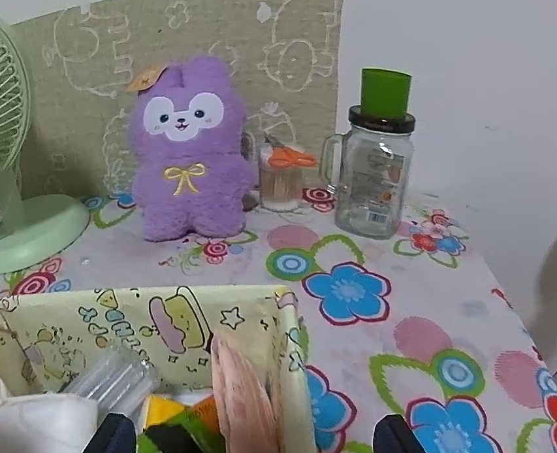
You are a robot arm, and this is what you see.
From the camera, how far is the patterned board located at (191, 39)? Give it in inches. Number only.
18.4

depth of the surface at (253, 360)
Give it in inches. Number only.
9.2

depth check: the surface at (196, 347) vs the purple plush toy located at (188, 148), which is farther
purple plush toy located at (188, 148)

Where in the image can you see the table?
(452, 327)

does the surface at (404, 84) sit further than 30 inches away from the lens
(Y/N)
N

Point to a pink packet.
(247, 418)

